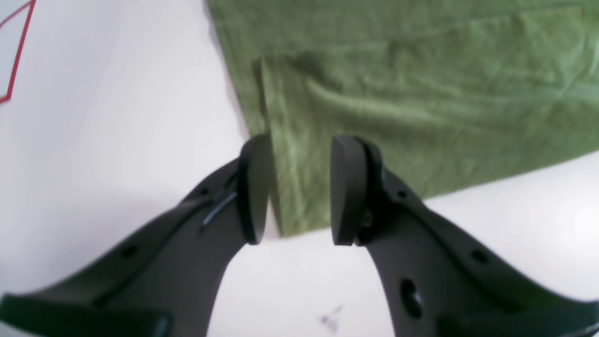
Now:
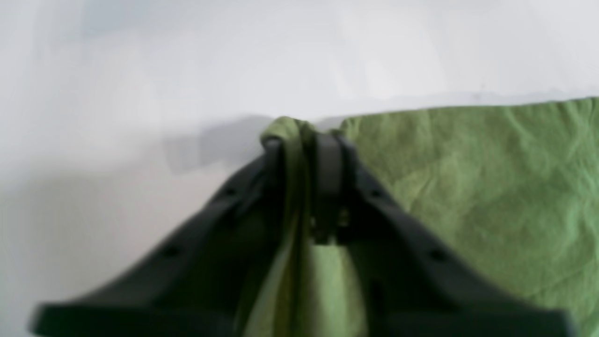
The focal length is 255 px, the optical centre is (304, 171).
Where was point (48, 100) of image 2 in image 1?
[160, 59]
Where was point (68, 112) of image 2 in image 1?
[167, 61]
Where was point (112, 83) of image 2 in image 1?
[183, 47]
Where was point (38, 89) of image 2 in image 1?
[156, 56]
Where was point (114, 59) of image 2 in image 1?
[183, 38]
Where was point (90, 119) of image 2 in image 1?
[175, 62]
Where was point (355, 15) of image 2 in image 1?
out of view
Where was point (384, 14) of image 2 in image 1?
out of view
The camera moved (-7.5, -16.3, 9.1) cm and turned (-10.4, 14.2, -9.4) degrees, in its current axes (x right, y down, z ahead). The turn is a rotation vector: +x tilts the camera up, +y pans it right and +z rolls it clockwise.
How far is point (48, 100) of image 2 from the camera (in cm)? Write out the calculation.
Same point in image 1: (160, 59)
Lens distortion: small
With the camera's turn undone = (160, 59) rotated by (10.4, -14.2, 9.4) degrees = (67, -72)
Parallax in y = -72 - 100 = -172 px
Pixels from centre = -72 - 171 = -243 px
Depth = (focal length * move down - pixels from centre * move ahead) / parallax = (255 * (-16.3) - (-243) * 9.1) / (-172) = (-4156.5 - (-2211.3)) / (-172) = -1945.2 / (-172) = 11.3 cm
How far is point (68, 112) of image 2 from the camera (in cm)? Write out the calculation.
Same point in image 1: (167, 61)
Lens distortion: small
With the camera's turn undone = (167, 61) rotated by (10.4, -14.2, 9.4) degrees = (78, -65)
Parallax in y = -65 - 112 = -177 px
Pixels from centre = -65 - 171 = -236 px
Depth = (focal length * move down - pixels from centre * move ahead) / parallax = (255 * (-16.3) - (-236) * 9.1) / (-177) = (-4156.5 - (-2147.6)) / (-177) = -2008.9 / (-177) = 11.3 cm
